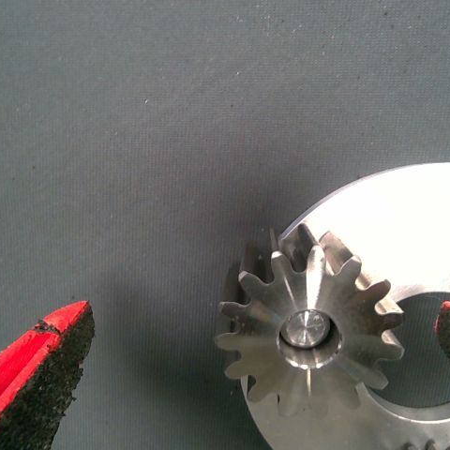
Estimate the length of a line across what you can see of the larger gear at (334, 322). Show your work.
Real size ≈ 4.6 cm
Opposite edges: (226, 350), (398, 307)
Size in pixels = √((398 - 226)² + (350 - 307)²) = 177 px
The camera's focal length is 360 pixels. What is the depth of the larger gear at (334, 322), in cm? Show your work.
Depth = focal length · real size / size in pixels = 360 · 4.6 / 177 = 9.4 cm
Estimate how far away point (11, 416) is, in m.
0.063
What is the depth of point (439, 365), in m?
0.130
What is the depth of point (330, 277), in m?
0.088
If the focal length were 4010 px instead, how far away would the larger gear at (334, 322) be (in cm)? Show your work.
Depth = focal length · real size / size in pixels = 4010 · 4.6 / 177 = 104.2 cm
